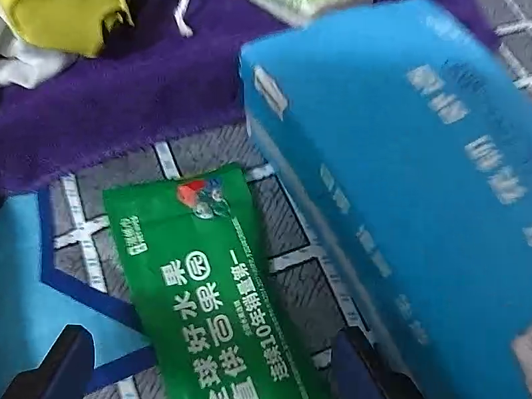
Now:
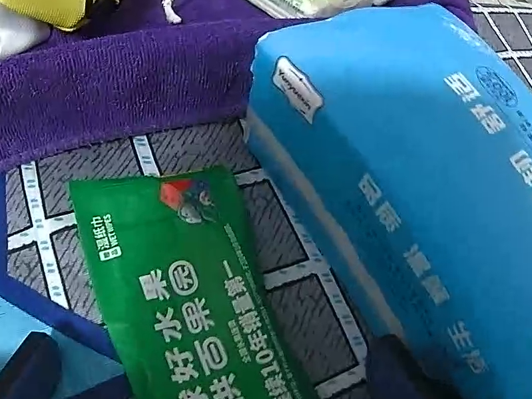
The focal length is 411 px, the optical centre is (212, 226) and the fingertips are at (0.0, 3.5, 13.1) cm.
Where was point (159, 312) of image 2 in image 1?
[178, 295]
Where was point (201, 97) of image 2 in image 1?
[211, 104]
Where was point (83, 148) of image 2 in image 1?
[114, 159]
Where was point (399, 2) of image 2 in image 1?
out of view
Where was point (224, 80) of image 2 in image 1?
[229, 87]
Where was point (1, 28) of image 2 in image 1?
[33, 57]
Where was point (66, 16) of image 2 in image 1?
[86, 46]
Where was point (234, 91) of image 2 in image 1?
[238, 96]
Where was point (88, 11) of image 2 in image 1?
[105, 38]
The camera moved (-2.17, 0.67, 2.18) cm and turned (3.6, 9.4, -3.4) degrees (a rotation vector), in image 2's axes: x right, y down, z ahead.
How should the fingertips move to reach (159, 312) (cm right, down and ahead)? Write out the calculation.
Same point in image 1: (178, 295)
Lens distortion: small
Corrected for the turn = (178, 295) rotated by (-3.6, -9.4, 3.4) degrees = (103, 320)
Parallax in x = 103 − 159 = -56 px
Pixels from centre = 103 − 212 = -109 px
Depth = (focal length × move right − pixels from centre × move ahead) / parallax = (411 × (-2.17) − (-109) × 2.18) / (-56) = (-891.87 − (-237.62)) / (-56) = -654.25 / (-56) = 11.7 cm
Right of the camera = (x − centre x) × depth / focal length = (159 − 212) × 11.7 / 411 = -1.5 cm
Down from the camera = (y − centre y) × depth / focal length = (312 − 226) × 11.7 / 411 = 2.4 cm
From the fingertips = (right, down, depth) − fingertips = (-1.5, 2.4, 11.7) − (0.0, 3.5, 13.1) = (-1.5, -1.1, -1.4) cm
Between the fingers? maybe
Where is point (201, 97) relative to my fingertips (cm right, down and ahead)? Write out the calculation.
Same point in image 1: (211, 104)
Lens distortion: small
Corrected for the turn = (211, 104) rotated by (-3.6, -9.4, 3.4) degrees = (150, 128)
Parallax in x = 150 − 201 = -51 px
Pixels from centre = 150 − 212 = -62 px
Depth = (focal length × move right − pixels from centre × move ahead) / parallax = (411 × (-2.17) − (-62) × 2.18) / (-51) = (-891.87 − (-135.16)) / (-51) = -756.71 / (-51) = 14.8 cm
Right of the camera ≈ -0.4 cm
Down from the camera ≈ -4.8 cm
From the fingertips = (right, down, depth) − fingertips = (-0.4, -4.8, 14.8) − (0.0, 3.5, 13.1) = (-0.4, -8.3, 1.7) cm
Between the fingers? no
